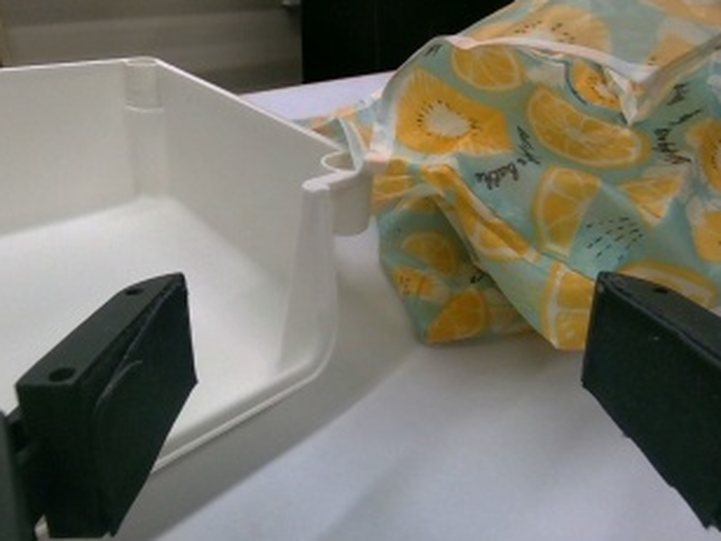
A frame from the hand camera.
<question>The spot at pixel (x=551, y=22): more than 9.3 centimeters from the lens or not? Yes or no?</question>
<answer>yes</answer>
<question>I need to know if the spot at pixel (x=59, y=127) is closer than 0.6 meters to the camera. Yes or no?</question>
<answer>yes</answer>
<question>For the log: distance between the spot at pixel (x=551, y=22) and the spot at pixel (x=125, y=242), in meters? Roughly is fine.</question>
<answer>0.23 meters</answer>
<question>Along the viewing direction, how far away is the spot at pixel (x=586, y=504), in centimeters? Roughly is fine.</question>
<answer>17 centimeters</answer>
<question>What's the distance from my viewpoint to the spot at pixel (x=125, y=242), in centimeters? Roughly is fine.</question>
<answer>27 centimeters</answer>
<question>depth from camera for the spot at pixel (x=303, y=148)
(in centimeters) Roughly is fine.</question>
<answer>20 centimeters</answer>
